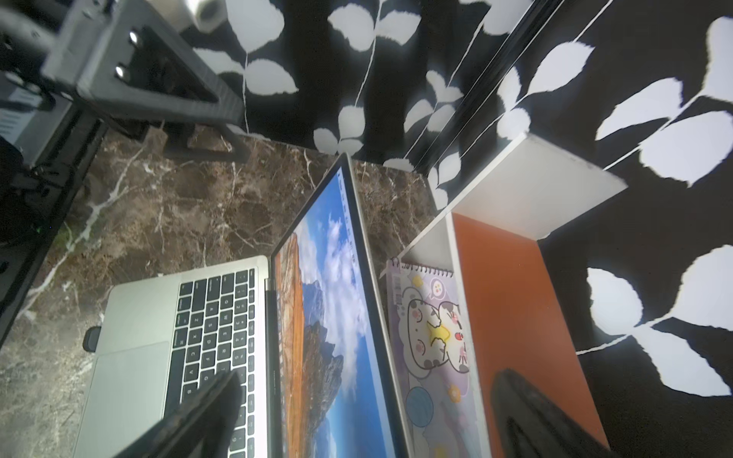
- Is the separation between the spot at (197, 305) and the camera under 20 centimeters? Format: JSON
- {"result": false}
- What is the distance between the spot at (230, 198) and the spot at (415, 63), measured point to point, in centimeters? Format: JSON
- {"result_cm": 46.4}
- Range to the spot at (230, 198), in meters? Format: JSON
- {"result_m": 0.489}
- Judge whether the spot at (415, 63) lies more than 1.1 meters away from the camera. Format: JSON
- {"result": false}
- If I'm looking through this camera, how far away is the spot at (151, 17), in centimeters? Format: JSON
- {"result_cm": 15.1}
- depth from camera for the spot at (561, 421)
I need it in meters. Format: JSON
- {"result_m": 0.067}
